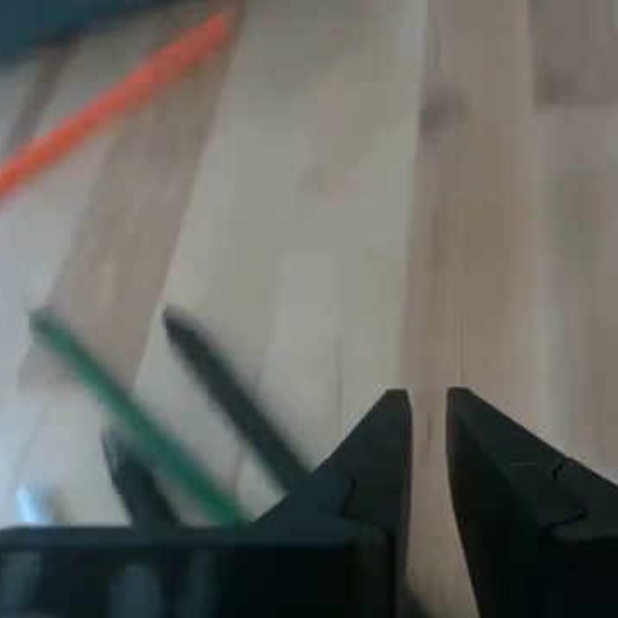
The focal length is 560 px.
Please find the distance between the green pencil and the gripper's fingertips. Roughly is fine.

96 mm.

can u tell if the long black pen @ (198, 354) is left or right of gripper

Left.

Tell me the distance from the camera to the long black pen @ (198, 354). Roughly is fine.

176 mm.

